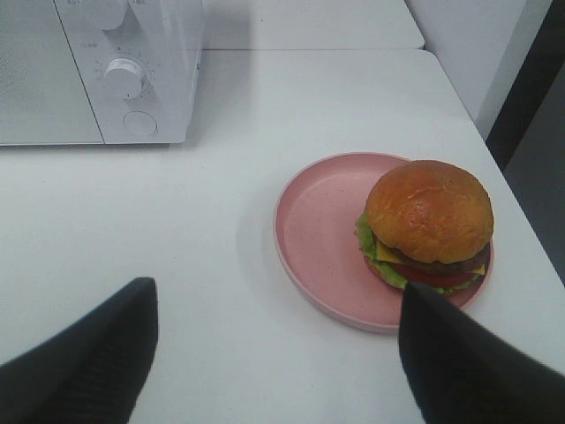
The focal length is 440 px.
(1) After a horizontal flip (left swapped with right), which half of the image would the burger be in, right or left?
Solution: left
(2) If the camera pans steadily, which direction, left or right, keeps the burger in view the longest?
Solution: right
